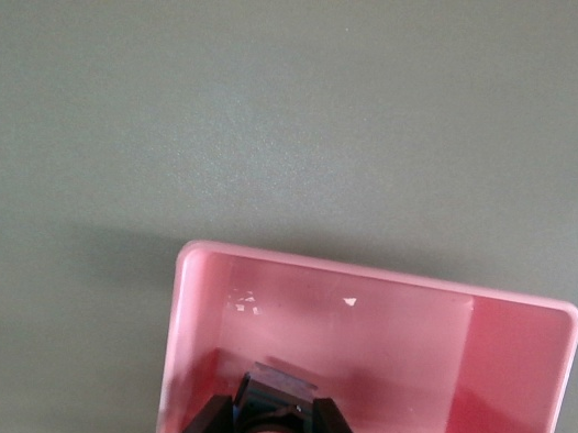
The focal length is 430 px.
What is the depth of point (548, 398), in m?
0.158
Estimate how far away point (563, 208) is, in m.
0.215
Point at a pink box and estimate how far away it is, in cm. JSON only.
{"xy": [431, 365], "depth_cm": 22.2}
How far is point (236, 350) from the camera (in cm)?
21.8
